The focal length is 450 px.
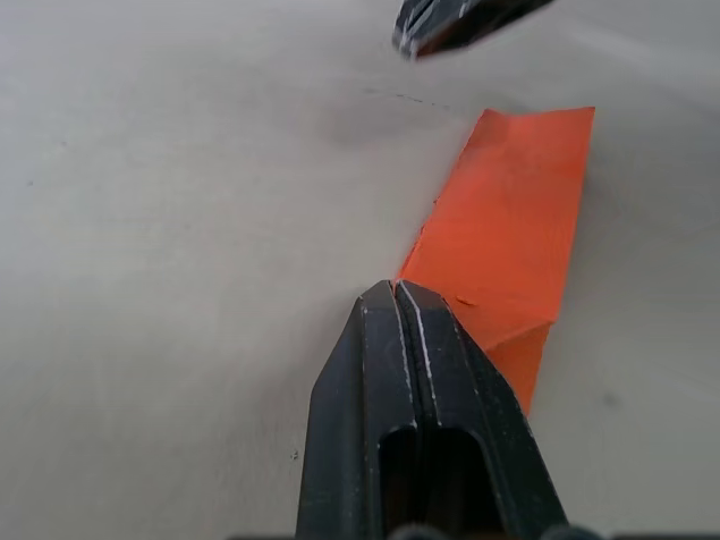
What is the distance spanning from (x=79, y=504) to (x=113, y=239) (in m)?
0.059

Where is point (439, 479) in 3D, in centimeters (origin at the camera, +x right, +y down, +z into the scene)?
(1.1, 2.9, 6.1)

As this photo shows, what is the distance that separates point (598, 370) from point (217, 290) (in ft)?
0.295

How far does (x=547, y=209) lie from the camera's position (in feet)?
0.391

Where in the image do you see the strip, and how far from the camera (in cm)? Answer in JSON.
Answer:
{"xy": [507, 222], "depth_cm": 11.7}

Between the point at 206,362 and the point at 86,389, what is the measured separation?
0.023 m

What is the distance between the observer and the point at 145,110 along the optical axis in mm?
138

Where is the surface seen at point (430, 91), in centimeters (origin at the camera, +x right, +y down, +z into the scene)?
(2.5, -6.4, 15.8)

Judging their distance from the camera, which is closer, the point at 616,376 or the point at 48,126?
the point at 616,376

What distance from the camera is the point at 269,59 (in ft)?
0.528

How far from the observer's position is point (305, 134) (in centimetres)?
13.9

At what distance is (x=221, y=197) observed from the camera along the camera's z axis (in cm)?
12.1

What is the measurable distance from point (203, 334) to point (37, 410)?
1.30 inches

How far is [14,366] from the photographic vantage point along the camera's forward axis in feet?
0.291

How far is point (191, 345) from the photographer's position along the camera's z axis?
95 mm

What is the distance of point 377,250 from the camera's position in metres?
0.115

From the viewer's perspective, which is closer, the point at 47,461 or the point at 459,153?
the point at 47,461

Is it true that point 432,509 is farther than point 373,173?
No
